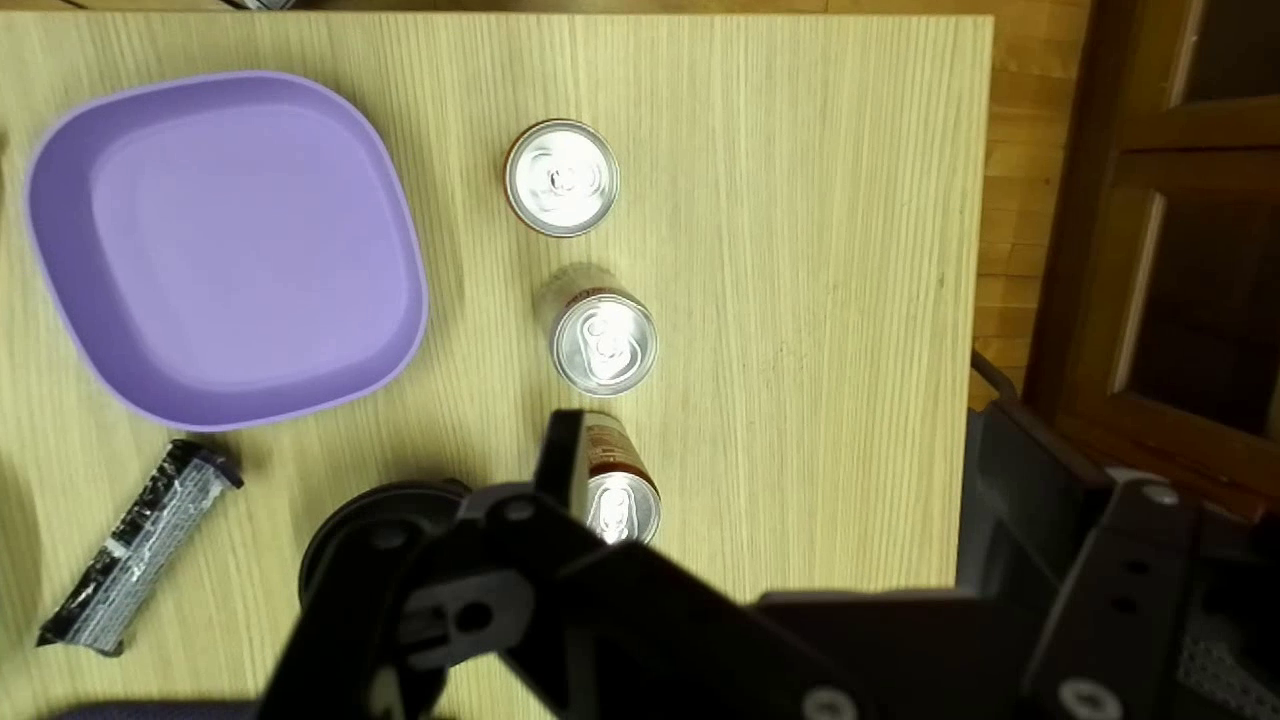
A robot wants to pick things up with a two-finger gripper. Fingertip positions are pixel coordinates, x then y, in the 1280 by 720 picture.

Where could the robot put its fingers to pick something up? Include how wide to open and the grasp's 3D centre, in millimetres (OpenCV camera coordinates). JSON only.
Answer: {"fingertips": [[95, 526], [188, 570]], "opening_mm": 57, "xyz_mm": [-303, 119, 440]}

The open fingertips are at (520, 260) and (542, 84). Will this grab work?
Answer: Yes

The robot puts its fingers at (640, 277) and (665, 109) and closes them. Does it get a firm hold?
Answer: No

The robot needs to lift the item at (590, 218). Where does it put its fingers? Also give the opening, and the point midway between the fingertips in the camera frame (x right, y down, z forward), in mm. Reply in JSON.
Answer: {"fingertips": [[553, 251], [559, 102]], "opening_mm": 75, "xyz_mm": [-46, -89, 376]}

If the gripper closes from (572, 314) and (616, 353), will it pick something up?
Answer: No

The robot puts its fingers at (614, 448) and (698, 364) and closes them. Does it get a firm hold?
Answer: No

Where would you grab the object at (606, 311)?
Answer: [[539, 372], [653, 292]]

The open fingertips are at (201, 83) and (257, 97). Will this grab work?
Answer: No

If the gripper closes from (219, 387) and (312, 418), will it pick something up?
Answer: No

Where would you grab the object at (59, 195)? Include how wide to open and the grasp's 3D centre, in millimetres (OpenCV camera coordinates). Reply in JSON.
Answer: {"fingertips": [[118, 51], [184, 157]], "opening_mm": 57, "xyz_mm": [-261, -130, 386]}

